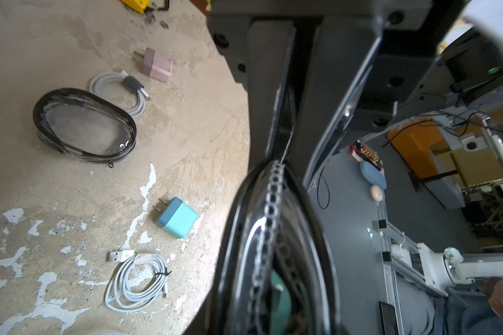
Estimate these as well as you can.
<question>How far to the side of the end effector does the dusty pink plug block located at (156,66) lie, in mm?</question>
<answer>My estimate is 193 millimetres to the left.</answer>
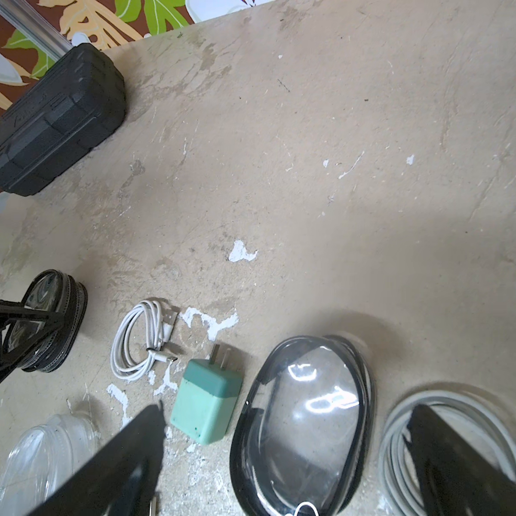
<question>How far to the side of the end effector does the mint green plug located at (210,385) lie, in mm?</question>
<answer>My estimate is 56 millimetres to the left.</answer>
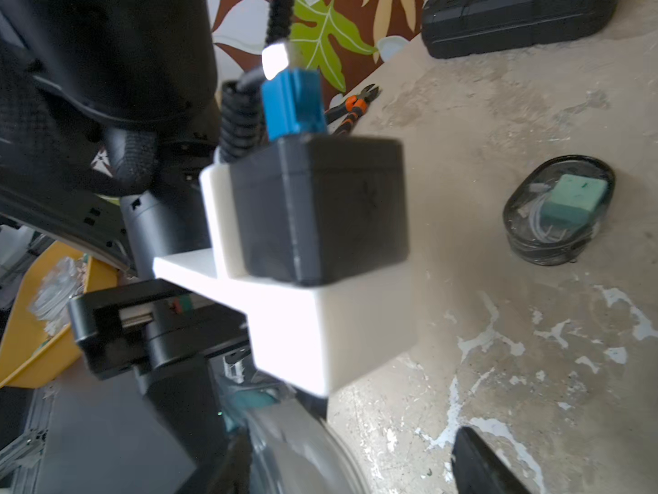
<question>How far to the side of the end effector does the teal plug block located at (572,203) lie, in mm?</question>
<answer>My estimate is 209 millimetres to the right.</answer>
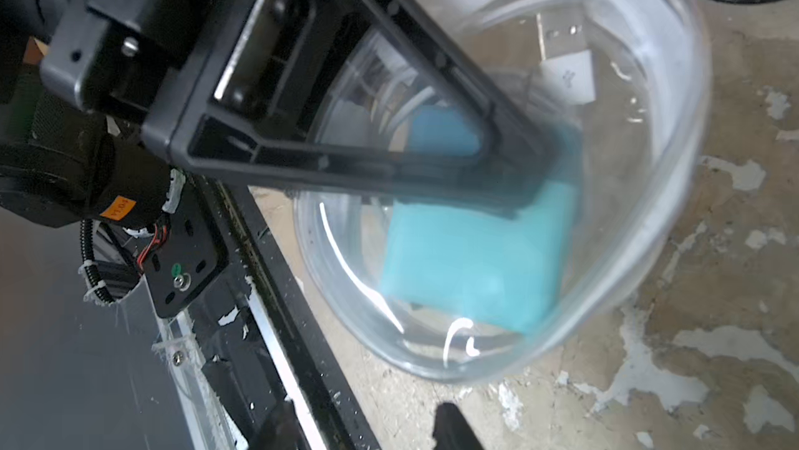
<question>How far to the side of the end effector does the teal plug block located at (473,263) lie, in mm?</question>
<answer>My estimate is 25 millimetres to the right.</answer>
